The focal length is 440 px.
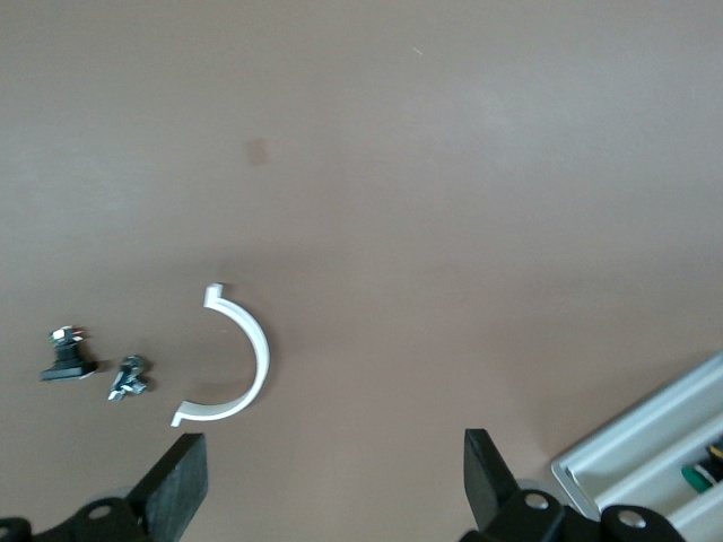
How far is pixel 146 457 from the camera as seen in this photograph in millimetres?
592

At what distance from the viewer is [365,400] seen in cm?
57.8

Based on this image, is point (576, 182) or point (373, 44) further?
point (576, 182)

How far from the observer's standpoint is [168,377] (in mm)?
569

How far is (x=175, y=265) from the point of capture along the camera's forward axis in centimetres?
54.0

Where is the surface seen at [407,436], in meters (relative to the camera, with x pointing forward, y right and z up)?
(0.590, 0.057, -0.217)

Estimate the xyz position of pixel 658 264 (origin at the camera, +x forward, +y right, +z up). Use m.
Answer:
(0.545, 0.368, 0.014)

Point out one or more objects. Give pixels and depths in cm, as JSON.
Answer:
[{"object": "button", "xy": [129, 378], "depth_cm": 55.6}, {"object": "white curved clip", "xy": [262, 355], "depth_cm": 55.4}]

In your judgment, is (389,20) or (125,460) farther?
(125,460)

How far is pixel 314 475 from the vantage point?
0.60 m

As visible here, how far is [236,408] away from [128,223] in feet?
0.88

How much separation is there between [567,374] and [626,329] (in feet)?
0.31

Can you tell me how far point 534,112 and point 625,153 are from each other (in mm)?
121

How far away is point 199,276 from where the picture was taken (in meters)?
0.54

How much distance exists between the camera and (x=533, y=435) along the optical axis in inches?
23.28

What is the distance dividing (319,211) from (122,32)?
0.966 feet

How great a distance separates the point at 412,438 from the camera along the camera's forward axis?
591 millimetres

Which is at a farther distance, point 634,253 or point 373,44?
point 634,253
